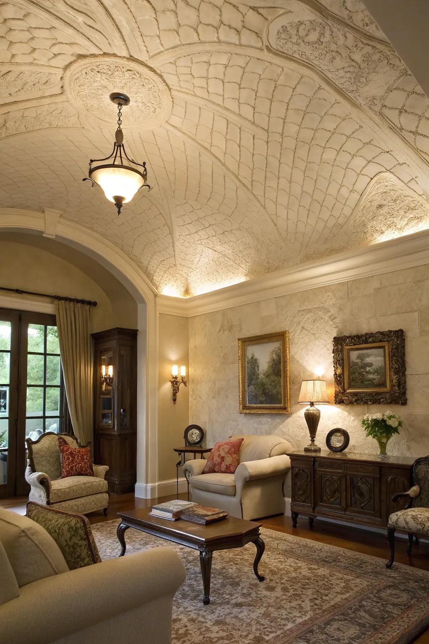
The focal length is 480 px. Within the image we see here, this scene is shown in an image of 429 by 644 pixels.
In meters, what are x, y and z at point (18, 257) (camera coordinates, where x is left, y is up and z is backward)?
(3.10, 1.02, -7.64)

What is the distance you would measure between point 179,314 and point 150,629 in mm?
5949

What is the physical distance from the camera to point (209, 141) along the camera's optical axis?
16.7 feet

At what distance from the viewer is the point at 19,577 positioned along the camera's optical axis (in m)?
1.99

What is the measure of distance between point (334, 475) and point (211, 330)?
10.5ft

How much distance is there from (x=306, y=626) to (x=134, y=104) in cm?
441

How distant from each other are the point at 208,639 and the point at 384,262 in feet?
13.1

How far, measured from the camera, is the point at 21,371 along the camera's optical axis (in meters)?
7.41

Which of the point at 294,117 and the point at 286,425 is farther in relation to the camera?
the point at 286,425

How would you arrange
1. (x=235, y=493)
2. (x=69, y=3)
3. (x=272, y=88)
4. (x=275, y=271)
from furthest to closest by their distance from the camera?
(x=275, y=271) > (x=235, y=493) > (x=272, y=88) > (x=69, y=3)

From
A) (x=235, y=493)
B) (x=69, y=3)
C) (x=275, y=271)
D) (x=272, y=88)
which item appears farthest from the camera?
(x=275, y=271)

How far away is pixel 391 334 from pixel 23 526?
4196mm

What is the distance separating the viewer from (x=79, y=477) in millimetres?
5914

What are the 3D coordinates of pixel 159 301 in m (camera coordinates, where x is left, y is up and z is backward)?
(0.88, 0.33, -7.74)

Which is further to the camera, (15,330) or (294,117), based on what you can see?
(15,330)

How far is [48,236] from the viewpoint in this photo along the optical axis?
6691 mm

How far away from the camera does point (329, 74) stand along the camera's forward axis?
3.81 metres

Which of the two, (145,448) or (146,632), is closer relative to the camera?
(146,632)

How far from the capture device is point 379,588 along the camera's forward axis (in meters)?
3.60

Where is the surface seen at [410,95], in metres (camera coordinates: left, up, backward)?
(-1.54, 1.78, -3.79)

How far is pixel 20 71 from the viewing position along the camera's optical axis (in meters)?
4.04

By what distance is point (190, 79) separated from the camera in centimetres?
417

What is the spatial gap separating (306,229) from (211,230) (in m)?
1.44
